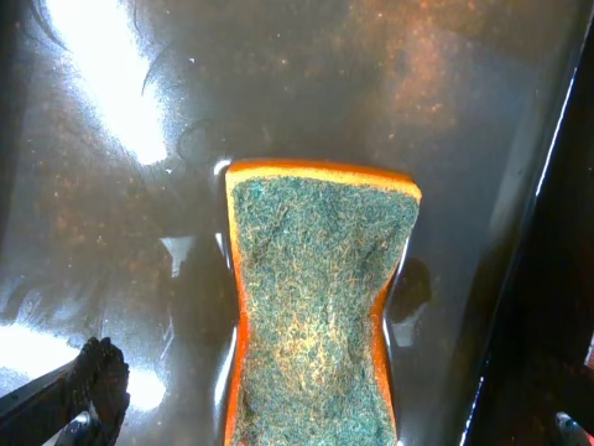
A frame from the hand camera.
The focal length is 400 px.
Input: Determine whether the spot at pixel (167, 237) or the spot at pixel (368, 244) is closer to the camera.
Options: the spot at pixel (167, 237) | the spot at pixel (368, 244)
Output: the spot at pixel (368, 244)
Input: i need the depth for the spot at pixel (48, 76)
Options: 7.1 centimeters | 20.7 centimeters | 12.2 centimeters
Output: 12.2 centimeters
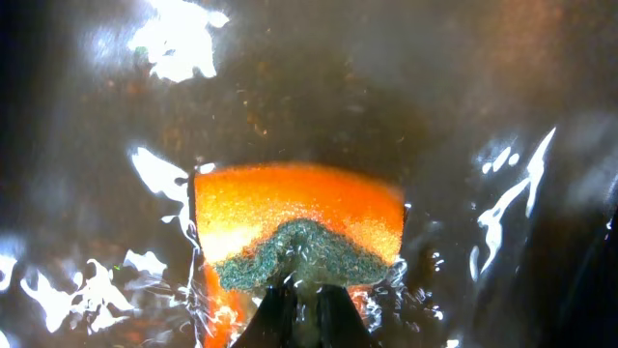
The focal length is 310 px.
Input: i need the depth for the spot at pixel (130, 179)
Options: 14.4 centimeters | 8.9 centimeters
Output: 8.9 centimeters
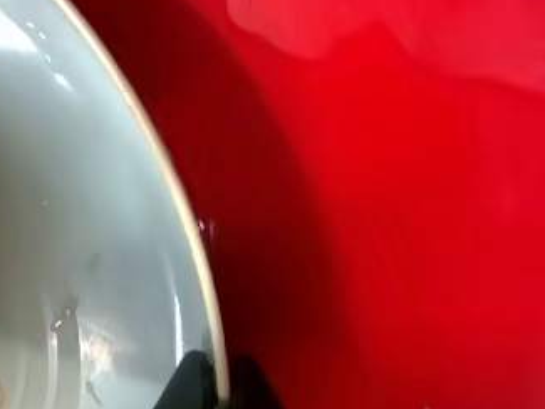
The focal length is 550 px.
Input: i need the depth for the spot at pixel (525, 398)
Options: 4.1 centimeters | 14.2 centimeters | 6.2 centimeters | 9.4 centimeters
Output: 9.4 centimeters
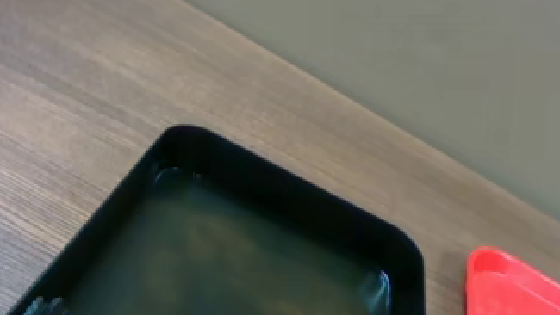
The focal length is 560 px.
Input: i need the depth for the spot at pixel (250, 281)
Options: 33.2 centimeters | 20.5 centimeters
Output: 33.2 centimeters
